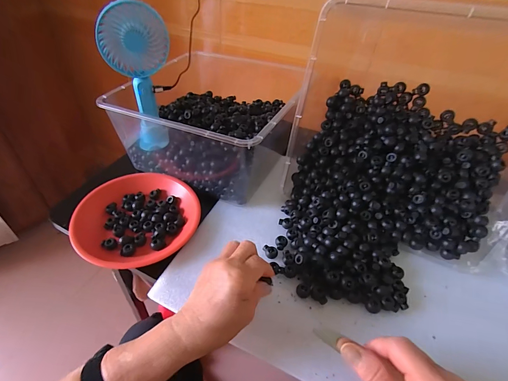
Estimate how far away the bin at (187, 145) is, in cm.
57.1
